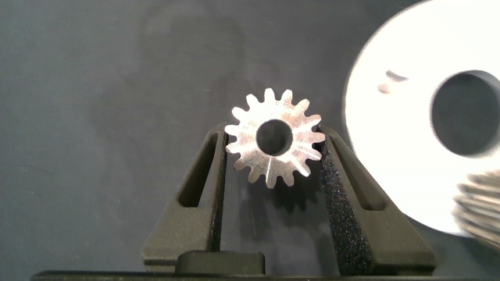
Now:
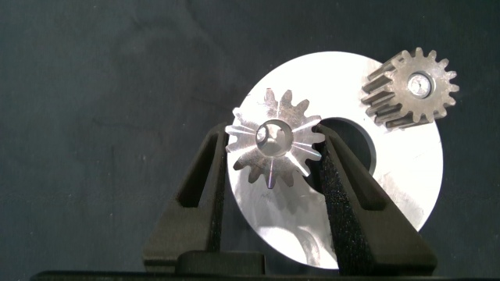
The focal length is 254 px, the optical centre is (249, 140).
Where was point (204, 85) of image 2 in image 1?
[329, 21]
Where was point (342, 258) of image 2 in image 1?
on the gripper
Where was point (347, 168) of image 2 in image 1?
on the gripper
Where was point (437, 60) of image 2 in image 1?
out of view
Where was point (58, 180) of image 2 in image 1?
[166, 104]
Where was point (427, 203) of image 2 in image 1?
out of view
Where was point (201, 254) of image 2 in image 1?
on the gripper
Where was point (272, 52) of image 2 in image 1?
out of view
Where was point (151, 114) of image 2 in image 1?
[270, 46]
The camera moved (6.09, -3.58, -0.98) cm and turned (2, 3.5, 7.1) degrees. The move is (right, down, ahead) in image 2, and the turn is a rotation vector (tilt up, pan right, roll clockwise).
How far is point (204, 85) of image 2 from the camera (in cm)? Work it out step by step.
Match in image 1: (329, 21)
Lens distortion: small
Corrected for the turn = (329, 21) rotated by (-2, -3.5, -7.1) degrees = (297, 26)
Disparity in x = 297 - 204 = 93 px
Pixels from centre = 297 - 249 = 48 px
Depth = (focal length · move right - pixels from centre · move ahead) / disparity = (254 · 6.09 - 48 · (-0.98)) / 93 = (1546.86 - (-47.04)) / 93 = 1593.9 / 93 = 17.1 cm
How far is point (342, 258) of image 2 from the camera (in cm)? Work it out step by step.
Match in image 1: it moves with the camera, so can't triangulate
Depth by eye ≈ 8.7 cm
